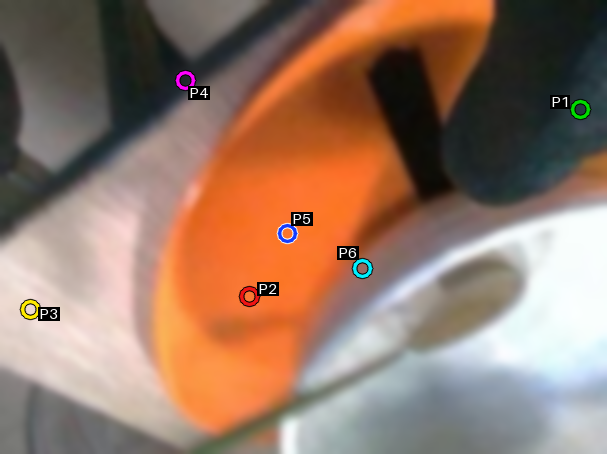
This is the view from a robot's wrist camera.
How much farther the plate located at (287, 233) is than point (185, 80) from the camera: 3cm.
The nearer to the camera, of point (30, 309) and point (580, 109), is point (580, 109).
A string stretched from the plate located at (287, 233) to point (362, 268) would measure 5cm.
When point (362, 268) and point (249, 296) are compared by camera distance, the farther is point (249, 296).
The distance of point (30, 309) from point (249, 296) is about 7cm.
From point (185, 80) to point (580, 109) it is 15cm.
